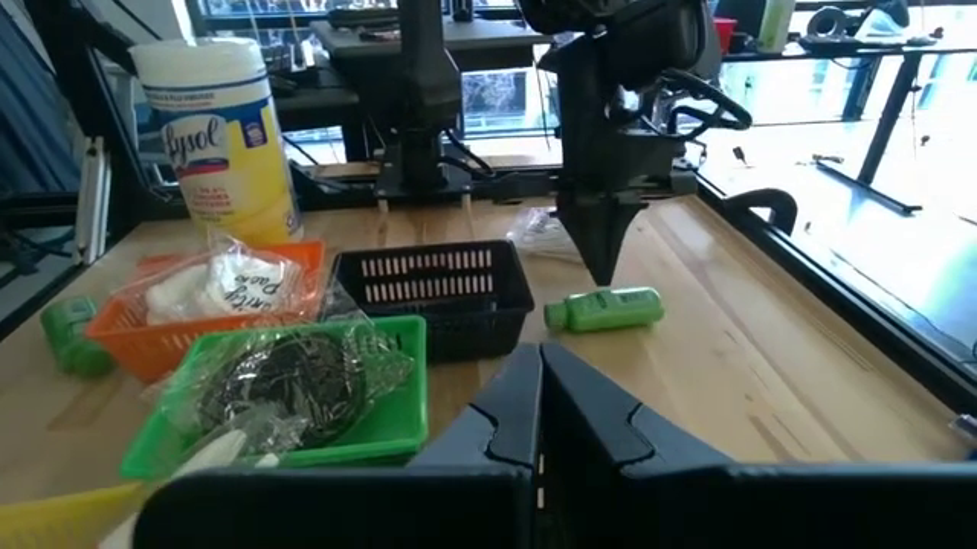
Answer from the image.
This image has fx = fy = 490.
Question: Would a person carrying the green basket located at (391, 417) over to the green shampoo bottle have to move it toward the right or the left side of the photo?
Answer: right

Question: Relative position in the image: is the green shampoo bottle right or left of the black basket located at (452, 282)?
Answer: right

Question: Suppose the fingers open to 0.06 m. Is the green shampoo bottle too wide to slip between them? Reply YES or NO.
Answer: NO.

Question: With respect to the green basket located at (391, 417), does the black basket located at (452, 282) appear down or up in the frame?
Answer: up

